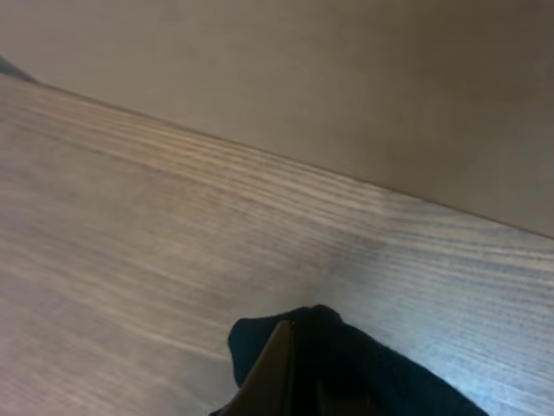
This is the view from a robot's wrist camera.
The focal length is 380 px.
In this image, point (x=17, y=108) is behind point (x=328, y=44) by roughly 24.5 centimeters.
The camera depth at point (x=414, y=314) is 26.2 centimeters.
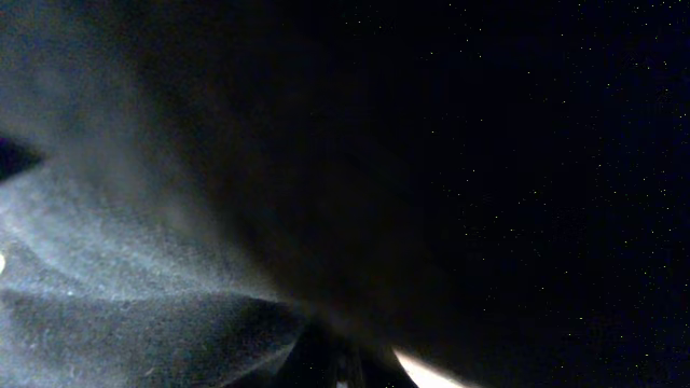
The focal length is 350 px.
The camera depth at point (x=394, y=369) is 6.0 centimeters.
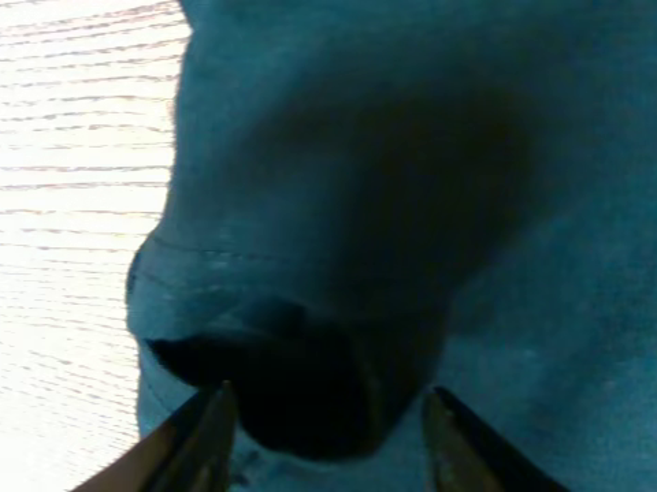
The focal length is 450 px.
The camera depth at point (x=393, y=137) is 10.2 centimeters.
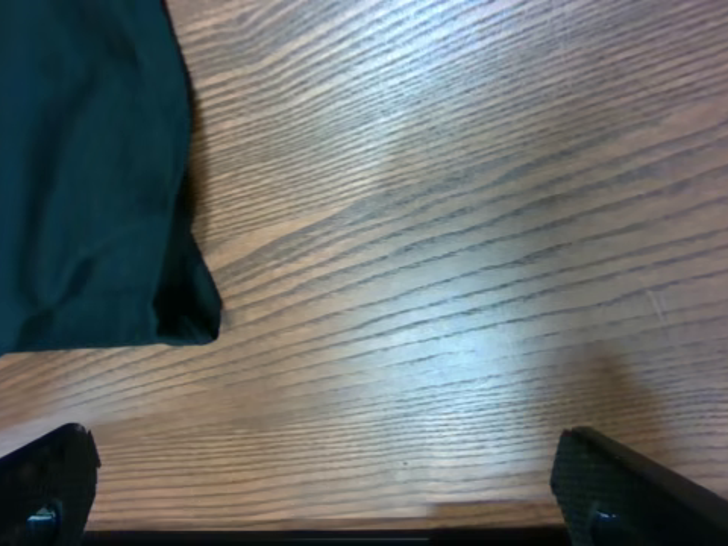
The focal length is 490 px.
The camera depth at point (x=587, y=191) is 20.4 centimeters.
